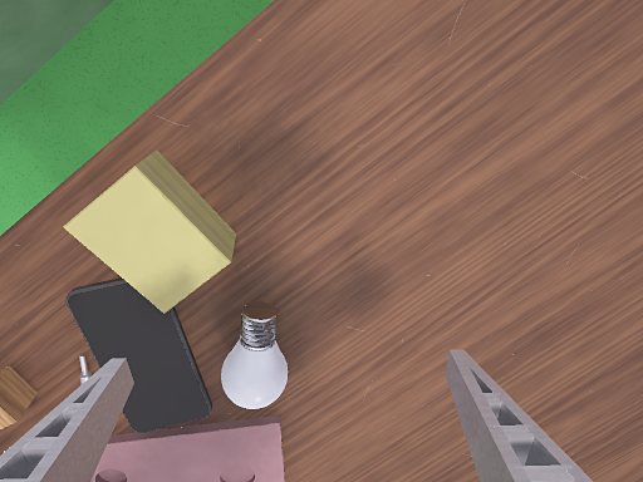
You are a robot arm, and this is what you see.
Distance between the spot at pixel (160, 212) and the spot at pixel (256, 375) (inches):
5 inches
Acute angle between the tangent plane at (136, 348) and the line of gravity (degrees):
90°
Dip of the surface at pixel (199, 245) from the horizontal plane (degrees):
0°
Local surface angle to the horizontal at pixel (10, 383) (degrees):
90°
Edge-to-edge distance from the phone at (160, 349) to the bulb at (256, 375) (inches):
1 inch
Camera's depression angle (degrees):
66°
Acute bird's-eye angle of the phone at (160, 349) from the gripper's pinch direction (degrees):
81°
